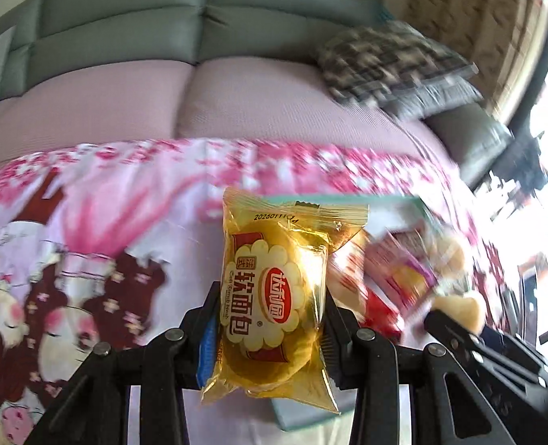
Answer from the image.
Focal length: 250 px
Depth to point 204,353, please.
About 7.2 cm
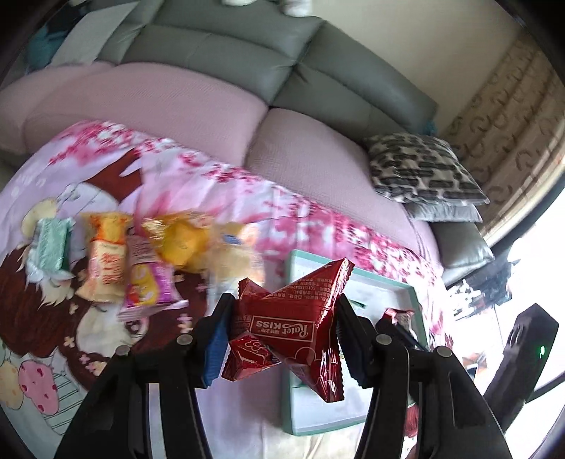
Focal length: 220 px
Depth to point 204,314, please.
About 21.5 cm
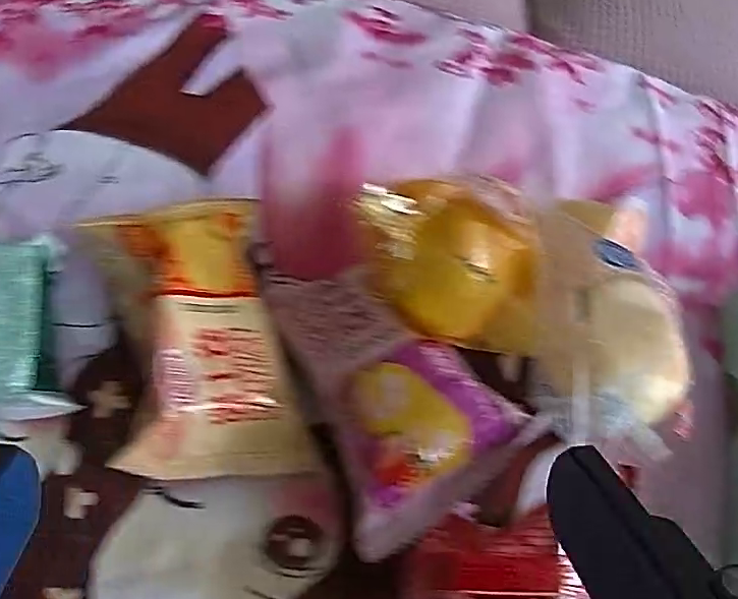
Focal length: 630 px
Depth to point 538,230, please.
About 19.7 cm
